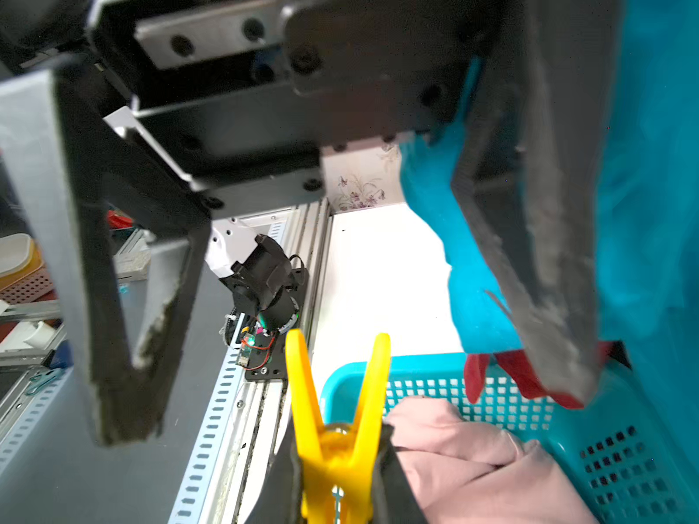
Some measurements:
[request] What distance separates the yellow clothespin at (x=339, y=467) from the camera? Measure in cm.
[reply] About 7 centimeters from the camera.
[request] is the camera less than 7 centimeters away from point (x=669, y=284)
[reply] No
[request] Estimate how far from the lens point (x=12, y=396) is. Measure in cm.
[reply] 52 centimeters or so.
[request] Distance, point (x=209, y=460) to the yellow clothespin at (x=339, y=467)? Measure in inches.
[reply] About 16 inches, straight-line.
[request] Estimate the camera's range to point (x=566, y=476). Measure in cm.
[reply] 27 centimeters or so.
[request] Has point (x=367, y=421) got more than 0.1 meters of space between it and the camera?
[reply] No
